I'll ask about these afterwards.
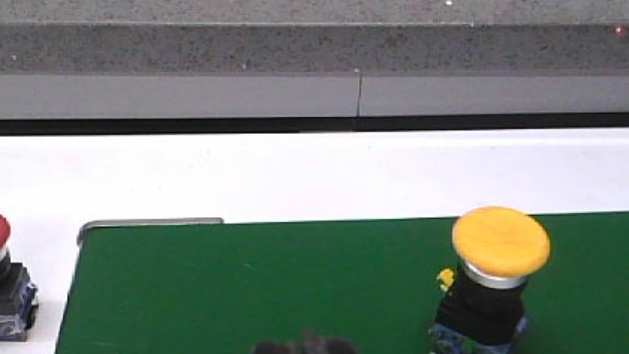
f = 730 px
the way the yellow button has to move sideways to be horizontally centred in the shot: left.
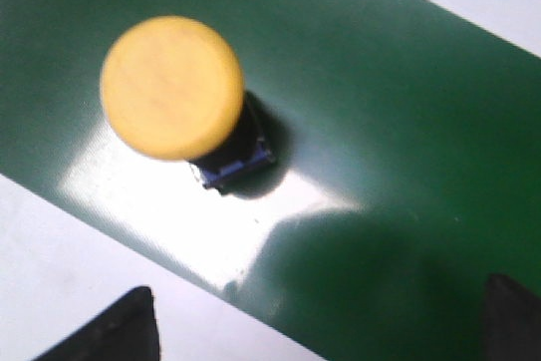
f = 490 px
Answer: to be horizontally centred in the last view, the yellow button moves right.
